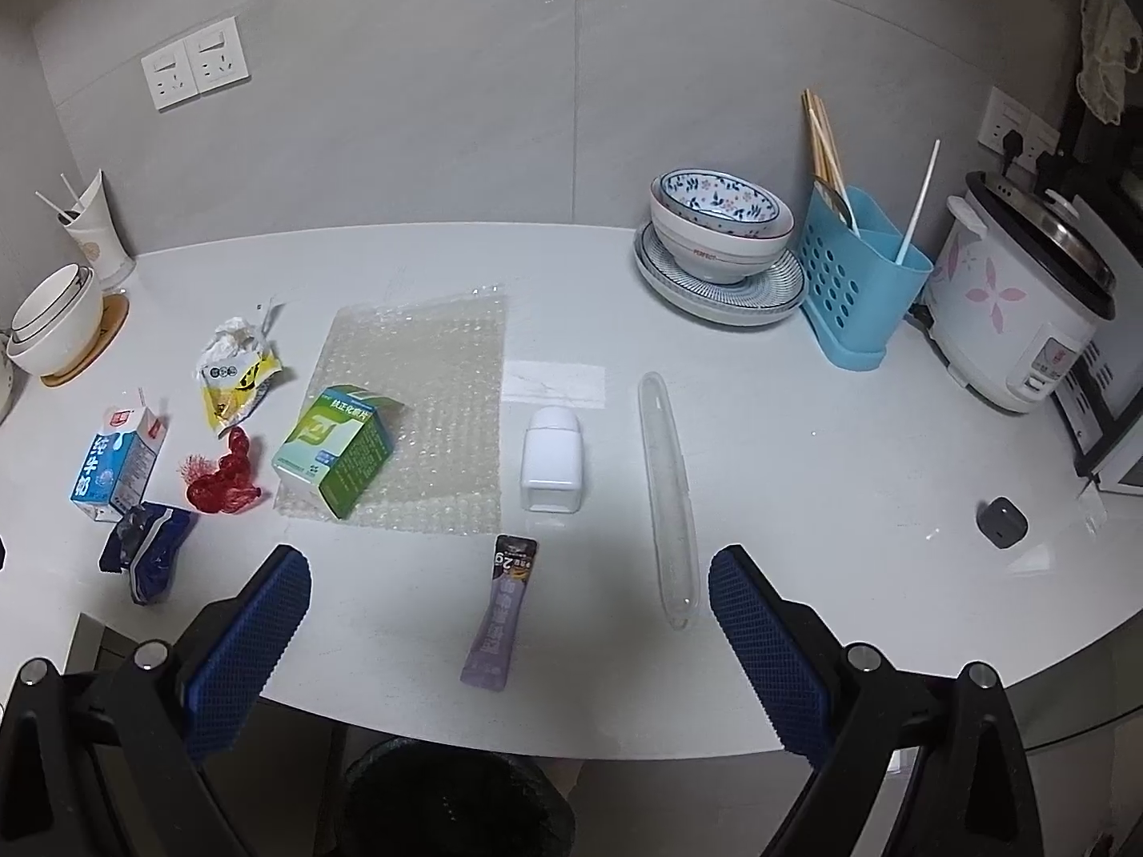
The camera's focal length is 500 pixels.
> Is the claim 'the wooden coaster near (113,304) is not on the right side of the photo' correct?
yes
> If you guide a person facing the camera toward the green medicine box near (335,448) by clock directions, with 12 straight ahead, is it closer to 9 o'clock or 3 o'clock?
3 o'clock
